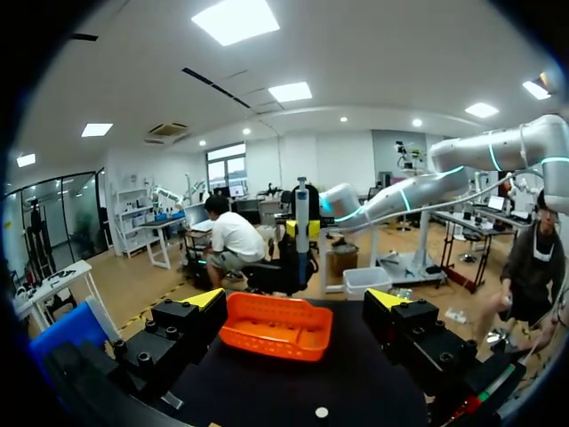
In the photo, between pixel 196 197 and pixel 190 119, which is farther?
pixel 196 197

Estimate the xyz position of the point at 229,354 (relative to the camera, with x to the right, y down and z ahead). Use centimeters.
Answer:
(-16.2, 33.5, 37.3)

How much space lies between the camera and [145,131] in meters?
2.583

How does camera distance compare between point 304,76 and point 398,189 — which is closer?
point 398,189

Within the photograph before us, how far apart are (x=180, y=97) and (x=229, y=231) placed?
2206 millimetres

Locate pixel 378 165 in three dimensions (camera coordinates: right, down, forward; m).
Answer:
(2.310, -1.548, 4.645)

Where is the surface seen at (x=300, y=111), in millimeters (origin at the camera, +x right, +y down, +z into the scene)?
(121, -2158, 3227)

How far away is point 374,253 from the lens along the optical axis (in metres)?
1.712

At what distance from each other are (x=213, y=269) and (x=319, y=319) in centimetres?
152.0

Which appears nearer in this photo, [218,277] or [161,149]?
[218,277]

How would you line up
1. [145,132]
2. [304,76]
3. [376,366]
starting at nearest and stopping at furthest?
1. [376,366]
2. [304,76]
3. [145,132]

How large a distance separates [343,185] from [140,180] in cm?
491.6

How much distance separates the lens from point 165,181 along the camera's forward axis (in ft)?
13.944

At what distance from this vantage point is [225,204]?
1.817 metres

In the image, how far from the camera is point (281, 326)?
1.601 feet

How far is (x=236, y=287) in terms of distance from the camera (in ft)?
6.889

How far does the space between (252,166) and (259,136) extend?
942 mm

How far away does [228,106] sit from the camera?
8.981 ft

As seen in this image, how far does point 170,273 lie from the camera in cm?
237.9

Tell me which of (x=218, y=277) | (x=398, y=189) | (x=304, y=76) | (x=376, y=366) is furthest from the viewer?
(x=304, y=76)

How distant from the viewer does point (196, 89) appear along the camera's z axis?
6.143 ft

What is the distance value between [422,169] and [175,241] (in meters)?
4.990

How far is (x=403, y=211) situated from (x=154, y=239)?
502.6 centimetres
